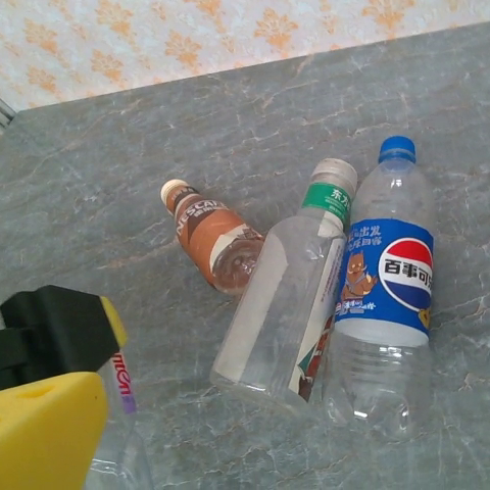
| gap fingertips the blue-labelled cola bottle near (x=388, y=286) | 6.8 in. |
